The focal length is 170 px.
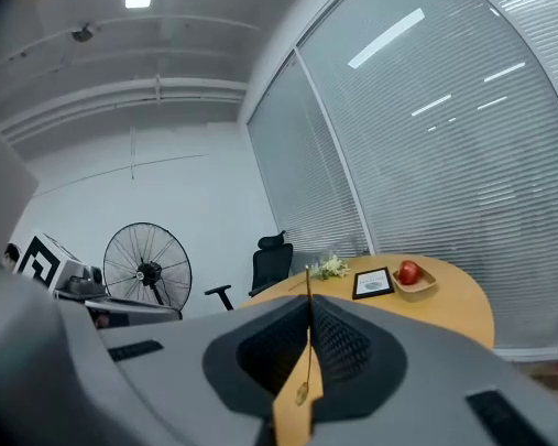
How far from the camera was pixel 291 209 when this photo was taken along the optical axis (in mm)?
1497

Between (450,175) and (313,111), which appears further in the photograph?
(313,111)

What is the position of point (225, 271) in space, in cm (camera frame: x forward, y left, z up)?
(164.5, 54.4, -48.2)

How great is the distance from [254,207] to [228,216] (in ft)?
0.963

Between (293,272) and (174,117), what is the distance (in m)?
2.298

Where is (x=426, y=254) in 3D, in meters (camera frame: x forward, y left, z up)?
(0.602, -0.694, -0.167)

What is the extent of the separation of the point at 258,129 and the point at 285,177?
2.243ft

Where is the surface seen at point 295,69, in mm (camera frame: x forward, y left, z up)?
(978, -79, 1160)

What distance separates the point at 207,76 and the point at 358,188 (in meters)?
2.354

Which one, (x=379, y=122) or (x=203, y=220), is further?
(x=203, y=220)

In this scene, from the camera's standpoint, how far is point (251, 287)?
5.580ft

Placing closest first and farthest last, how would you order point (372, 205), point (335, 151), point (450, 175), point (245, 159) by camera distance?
1. point (450, 175)
2. point (372, 205)
3. point (335, 151)
4. point (245, 159)

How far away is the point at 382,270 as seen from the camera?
0.612m

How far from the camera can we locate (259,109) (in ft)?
4.984

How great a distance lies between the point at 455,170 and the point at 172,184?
2.161 m

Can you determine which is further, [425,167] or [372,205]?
[372,205]

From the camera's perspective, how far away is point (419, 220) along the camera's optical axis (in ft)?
1.975

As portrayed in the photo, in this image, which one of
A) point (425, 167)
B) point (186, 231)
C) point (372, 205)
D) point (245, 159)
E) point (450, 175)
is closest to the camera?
point (450, 175)

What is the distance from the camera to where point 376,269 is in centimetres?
64.8

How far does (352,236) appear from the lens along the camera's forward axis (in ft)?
3.257

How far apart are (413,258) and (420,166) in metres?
0.416

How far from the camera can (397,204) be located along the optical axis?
0.680 meters

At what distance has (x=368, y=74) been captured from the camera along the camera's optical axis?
0.580 meters
